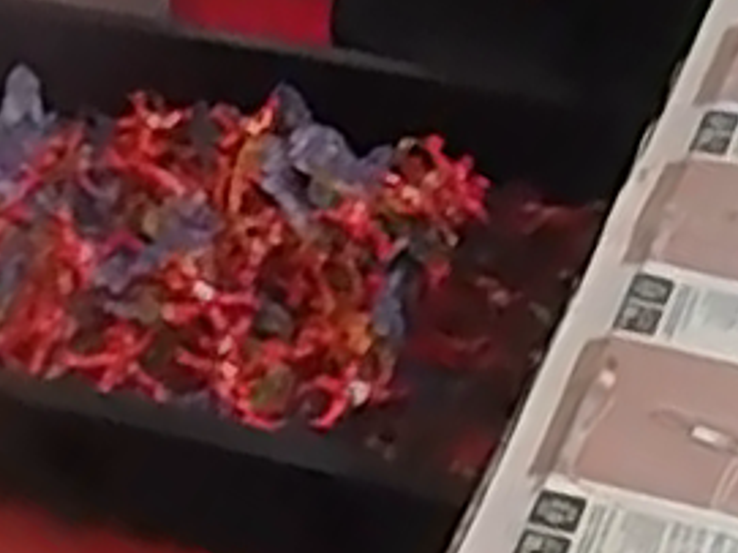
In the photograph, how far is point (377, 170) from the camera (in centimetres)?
89.6

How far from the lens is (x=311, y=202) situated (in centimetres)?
86.5

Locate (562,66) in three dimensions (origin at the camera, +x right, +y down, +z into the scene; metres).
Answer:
(0.136, -0.148, 1.189)

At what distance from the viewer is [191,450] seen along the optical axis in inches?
28.33

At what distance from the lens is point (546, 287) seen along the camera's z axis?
2.773 feet

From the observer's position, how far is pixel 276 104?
37.74 inches

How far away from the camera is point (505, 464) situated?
17.73 inches

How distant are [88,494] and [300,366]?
11.3 cm

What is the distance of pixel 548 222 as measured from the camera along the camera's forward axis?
2.816 feet

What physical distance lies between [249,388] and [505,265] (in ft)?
0.474

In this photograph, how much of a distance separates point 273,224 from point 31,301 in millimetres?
126

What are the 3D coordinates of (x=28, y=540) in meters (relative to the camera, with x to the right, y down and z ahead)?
(-0.154, 0.120, 0.792)

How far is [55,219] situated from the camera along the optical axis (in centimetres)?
90.5

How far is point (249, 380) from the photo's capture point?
818 mm

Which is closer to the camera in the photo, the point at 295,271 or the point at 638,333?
the point at 638,333

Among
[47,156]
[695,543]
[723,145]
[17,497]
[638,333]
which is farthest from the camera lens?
[47,156]

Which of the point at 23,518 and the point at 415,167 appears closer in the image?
the point at 23,518

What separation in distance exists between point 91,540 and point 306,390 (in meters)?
0.117

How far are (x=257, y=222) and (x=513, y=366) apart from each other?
0.160 m

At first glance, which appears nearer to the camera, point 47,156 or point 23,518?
point 23,518

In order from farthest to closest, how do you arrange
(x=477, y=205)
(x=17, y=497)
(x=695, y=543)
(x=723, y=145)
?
(x=477, y=205) → (x=17, y=497) → (x=723, y=145) → (x=695, y=543)

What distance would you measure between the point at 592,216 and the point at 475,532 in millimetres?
436

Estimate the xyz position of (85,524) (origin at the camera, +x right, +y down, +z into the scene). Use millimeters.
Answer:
(-127, 111, 779)
